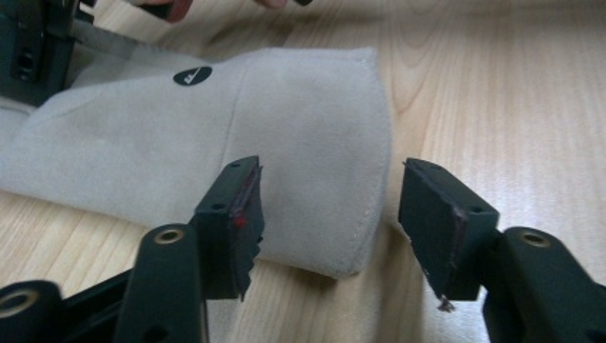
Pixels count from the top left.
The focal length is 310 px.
Input: What's the camera's distance to the spot at (287, 197) in centimeters? No need to be exact.
Output: ~10cm.
Input: Range to the small black oval badge seen at (192, 76) in centimeters? No need to be exact.
Output: ~13cm.
Input: Guess how far the spot at (603, 183) is from the lens. I need it in centimeters. No need to be exact.
Output: ~11cm.
Input: Which one is deeper in the image, the spot at (446, 106) or the spot at (325, 293)?
Output: The spot at (446, 106).
Input: What distance is the spot at (503, 56) from the camera at in centimeters? No need to be exact.
Output: ~15cm.
Input: is the spot at (579, 69) more distant from the lens than the spot at (378, 255)
Output: Yes.
Input: Let me check the distance from the spot at (603, 183) to the small black oval badge seen at (192, 76). I need it in centimeters. No need to be exact.
Output: ~16cm.
